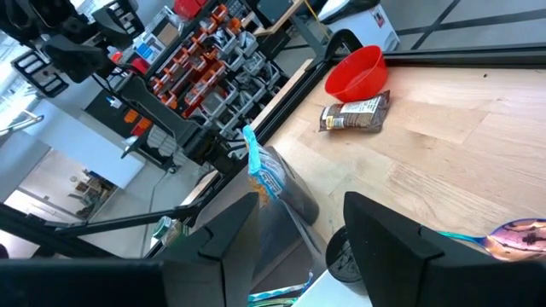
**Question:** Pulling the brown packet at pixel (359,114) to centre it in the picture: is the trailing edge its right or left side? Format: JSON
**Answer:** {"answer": "right"}

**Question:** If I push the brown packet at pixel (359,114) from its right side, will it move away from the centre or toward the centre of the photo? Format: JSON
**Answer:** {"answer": "toward the centre"}

